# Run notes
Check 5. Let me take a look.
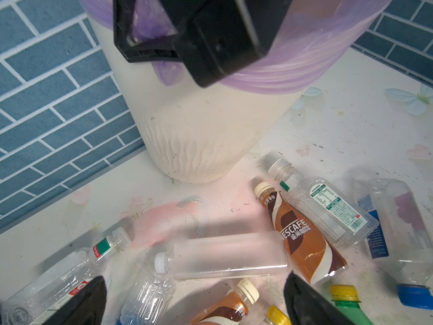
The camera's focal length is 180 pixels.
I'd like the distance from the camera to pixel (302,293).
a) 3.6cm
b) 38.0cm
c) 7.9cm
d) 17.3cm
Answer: c) 7.9cm
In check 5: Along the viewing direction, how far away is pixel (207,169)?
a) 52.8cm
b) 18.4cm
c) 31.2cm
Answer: c) 31.2cm
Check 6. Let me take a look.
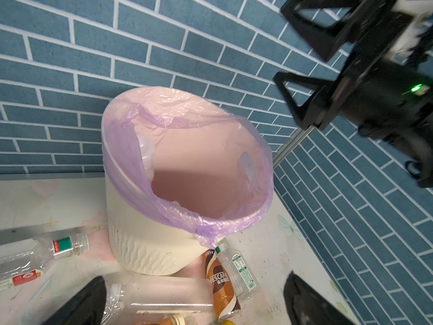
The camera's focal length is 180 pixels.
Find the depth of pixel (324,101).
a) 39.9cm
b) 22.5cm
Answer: b) 22.5cm
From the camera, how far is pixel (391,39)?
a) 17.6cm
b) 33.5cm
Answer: a) 17.6cm
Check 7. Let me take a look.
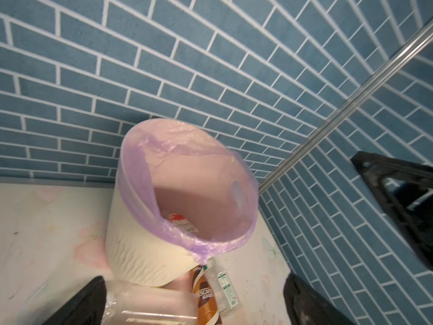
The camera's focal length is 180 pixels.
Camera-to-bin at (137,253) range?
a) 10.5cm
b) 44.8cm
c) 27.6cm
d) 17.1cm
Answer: c) 27.6cm
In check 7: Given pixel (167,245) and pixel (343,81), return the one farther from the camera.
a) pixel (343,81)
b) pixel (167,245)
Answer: a) pixel (343,81)
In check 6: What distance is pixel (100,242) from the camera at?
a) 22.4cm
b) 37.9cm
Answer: b) 37.9cm
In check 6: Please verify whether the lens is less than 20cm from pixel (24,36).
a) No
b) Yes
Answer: a) No
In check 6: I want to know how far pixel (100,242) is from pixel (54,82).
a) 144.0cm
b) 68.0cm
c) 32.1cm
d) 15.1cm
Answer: c) 32.1cm
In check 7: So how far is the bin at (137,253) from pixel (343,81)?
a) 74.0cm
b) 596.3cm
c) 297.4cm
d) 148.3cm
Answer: a) 74.0cm
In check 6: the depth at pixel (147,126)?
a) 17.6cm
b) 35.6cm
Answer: b) 35.6cm
